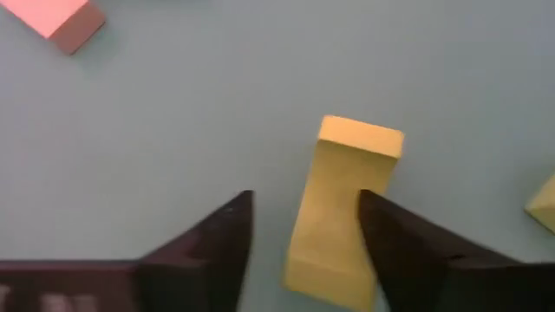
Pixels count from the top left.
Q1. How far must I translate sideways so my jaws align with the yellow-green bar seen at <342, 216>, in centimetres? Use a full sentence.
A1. Laterally, the yellow-green bar seen at <342, 216> lies away from the gripper tips by 1.2 centimetres to the right.

